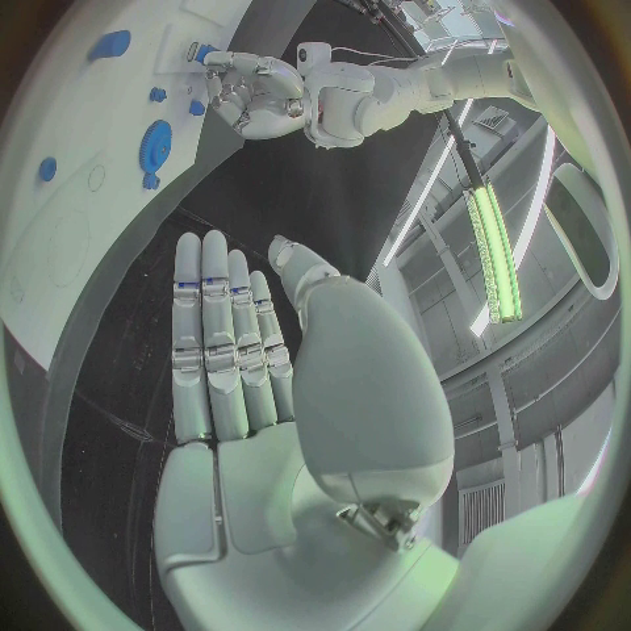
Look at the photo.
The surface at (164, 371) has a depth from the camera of 0.59m.
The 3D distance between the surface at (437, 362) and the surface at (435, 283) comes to 0.97m.
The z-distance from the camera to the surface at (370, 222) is 1.24m.
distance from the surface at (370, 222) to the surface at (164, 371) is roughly 1.46m
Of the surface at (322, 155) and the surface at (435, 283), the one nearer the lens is the surface at (322, 155).
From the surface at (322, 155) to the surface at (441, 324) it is 2.45m.
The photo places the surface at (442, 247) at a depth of 2.03m.
